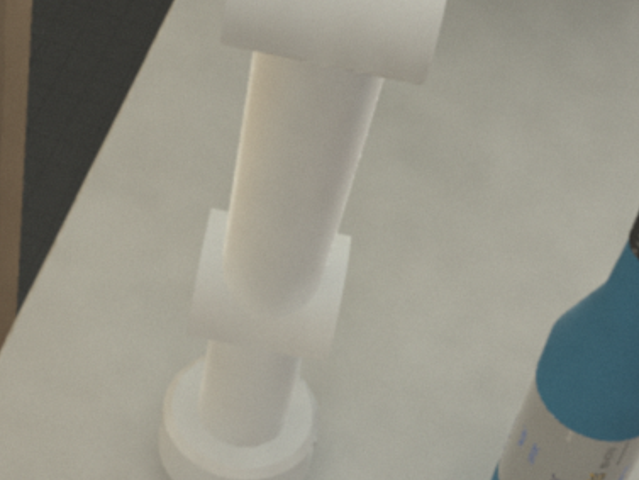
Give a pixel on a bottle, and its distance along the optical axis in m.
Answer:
(595, 397), 0.828 m

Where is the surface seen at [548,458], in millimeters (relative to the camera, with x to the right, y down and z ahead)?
(103, 99, 869)

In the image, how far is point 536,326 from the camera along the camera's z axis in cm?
103.4

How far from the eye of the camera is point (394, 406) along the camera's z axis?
985 mm

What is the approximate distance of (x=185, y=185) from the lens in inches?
41.73

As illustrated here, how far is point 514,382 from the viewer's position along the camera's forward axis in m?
1.01

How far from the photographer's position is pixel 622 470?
34.32 inches

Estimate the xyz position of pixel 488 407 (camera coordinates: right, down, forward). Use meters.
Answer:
(0.087, 0.086, 0.994)

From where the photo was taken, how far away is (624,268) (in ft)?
2.61

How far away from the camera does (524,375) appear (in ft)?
3.32

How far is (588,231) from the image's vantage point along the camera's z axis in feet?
3.56
